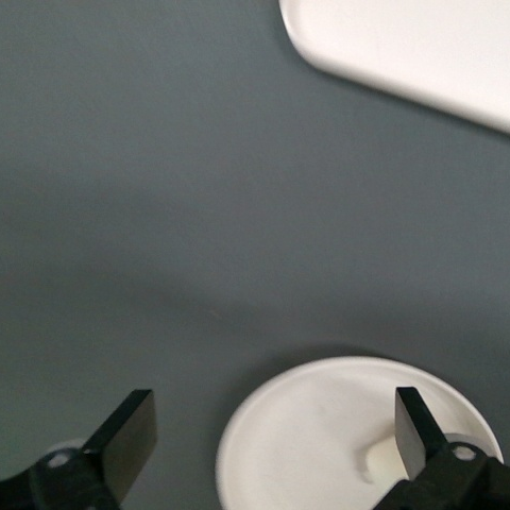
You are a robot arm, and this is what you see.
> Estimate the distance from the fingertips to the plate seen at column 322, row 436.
15.5 cm from the fingertips.
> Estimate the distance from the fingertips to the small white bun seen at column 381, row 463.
17.3 cm from the fingertips.
